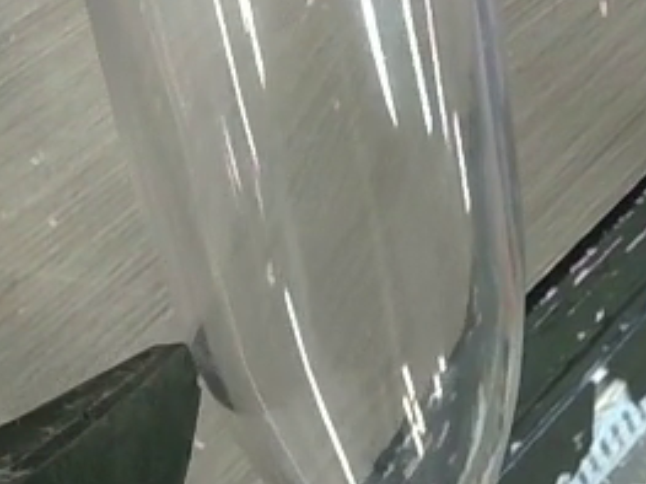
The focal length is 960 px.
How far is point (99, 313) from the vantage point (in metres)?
0.38

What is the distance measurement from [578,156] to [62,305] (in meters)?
0.26

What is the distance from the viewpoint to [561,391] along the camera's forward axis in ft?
1.66

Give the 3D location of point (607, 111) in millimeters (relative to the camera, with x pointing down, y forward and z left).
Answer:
(-69, 491, -149)

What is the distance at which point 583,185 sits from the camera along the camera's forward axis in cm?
49.1

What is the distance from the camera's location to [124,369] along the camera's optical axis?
13.8 cm

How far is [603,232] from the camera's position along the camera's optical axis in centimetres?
50.6

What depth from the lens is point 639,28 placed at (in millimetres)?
491

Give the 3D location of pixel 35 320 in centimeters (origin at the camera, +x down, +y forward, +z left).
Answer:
(2.8, 36.4, 10.1)

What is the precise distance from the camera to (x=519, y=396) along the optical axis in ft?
1.62

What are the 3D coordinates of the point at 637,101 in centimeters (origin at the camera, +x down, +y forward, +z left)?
(-7.6, 50.1, -16.9)

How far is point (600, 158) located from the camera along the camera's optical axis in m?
0.49

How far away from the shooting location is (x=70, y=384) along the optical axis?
14.76 inches
